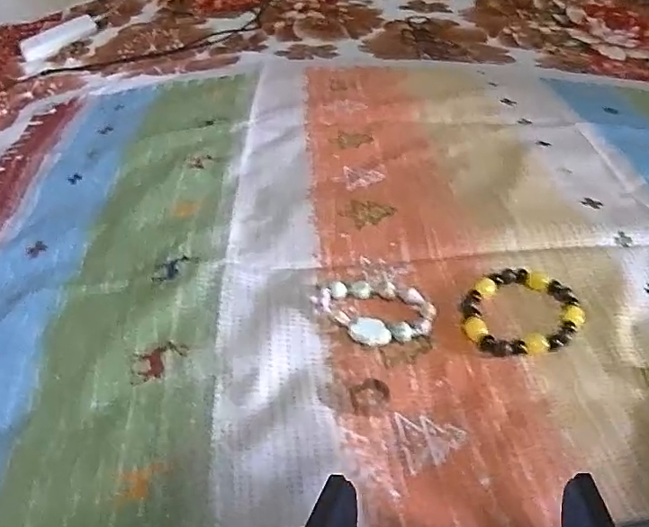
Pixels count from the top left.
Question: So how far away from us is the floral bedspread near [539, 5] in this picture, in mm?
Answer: 888 mm, roughly.

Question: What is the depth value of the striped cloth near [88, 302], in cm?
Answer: About 35.9 cm from the camera.

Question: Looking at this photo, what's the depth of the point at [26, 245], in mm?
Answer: Roughly 423 mm.

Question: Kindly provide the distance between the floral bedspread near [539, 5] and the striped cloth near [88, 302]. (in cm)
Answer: Close to 90.4 cm.

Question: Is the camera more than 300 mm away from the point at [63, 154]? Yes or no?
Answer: Yes.

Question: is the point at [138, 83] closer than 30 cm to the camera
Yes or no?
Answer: No.

